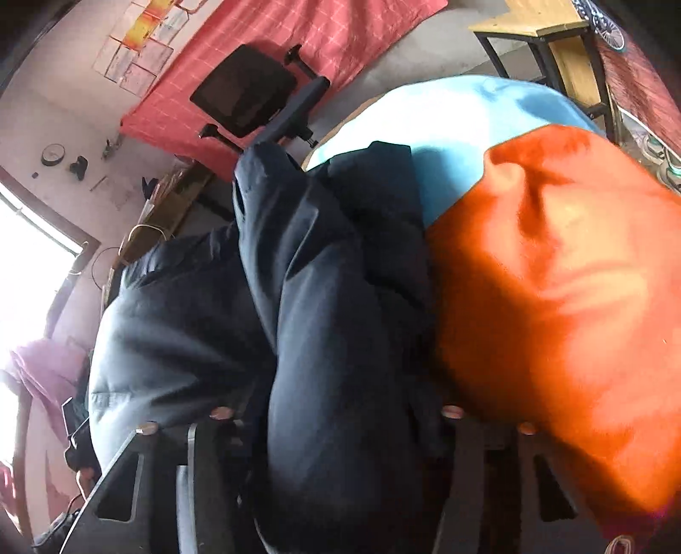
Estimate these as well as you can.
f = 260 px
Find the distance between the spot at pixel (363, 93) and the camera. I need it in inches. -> 47.4 inches
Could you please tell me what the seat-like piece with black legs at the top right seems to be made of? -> It seems to be made of wood, with dark legs that look like metal.
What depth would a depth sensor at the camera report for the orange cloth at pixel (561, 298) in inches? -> 2.8 inches
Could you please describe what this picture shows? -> A wide-angle view of a room shows a dark padded garment lying beside bright orange and light blue fabric, with gripper jaws at the bottom edge, a black office chair, a wooden-topped piece of furniture and a red cloth in the background.
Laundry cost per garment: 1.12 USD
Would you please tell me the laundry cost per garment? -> The laundry cost per garment is 1.12 USD.
